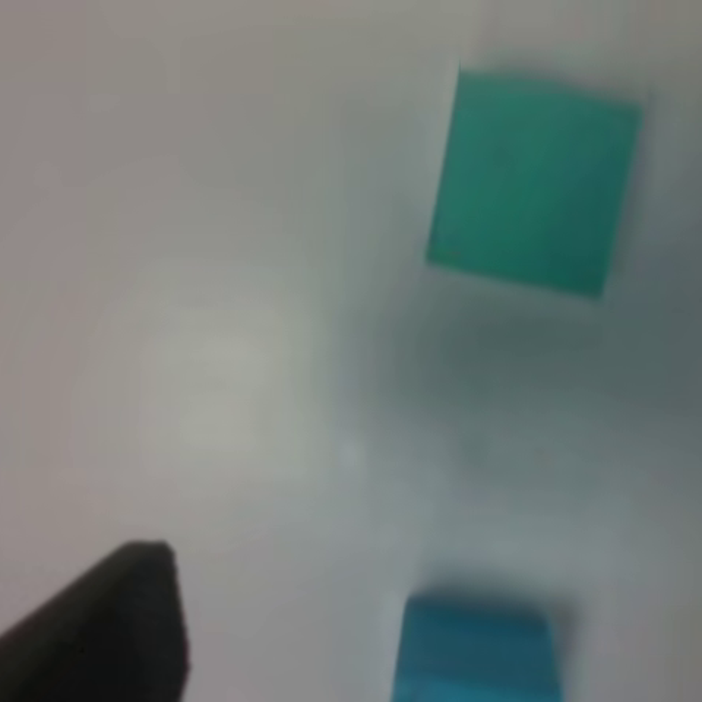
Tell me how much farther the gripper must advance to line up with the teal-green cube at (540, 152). Around 11 centimeters
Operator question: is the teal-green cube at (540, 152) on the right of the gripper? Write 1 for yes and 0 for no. 1
